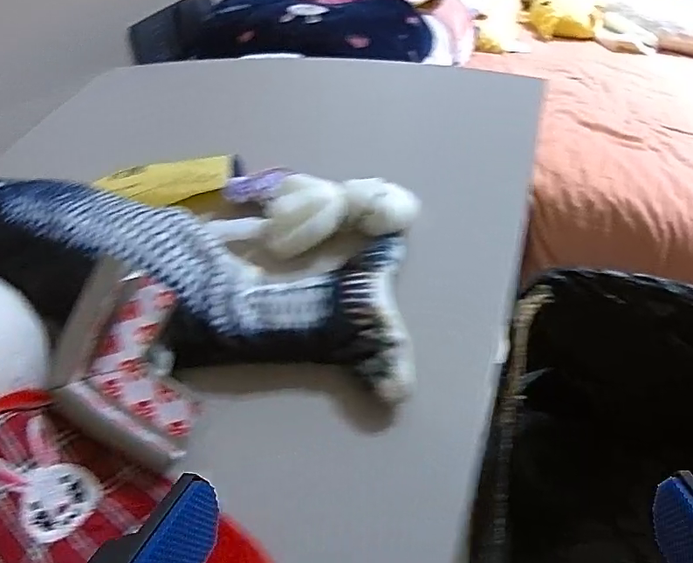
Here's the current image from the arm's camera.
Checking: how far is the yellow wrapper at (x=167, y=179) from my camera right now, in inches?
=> 12.7 inches
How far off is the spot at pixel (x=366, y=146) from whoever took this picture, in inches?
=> 14.0 inches
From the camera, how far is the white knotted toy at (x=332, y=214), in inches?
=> 10.6 inches
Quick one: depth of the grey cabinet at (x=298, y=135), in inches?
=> 14.8 inches
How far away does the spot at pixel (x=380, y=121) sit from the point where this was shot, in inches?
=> 15.0 inches
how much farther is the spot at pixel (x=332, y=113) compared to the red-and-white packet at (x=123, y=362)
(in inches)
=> 8.2 inches
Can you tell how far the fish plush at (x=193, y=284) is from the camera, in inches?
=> 8.8 inches
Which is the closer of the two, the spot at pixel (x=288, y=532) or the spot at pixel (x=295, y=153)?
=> The spot at pixel (x=288, y=532)
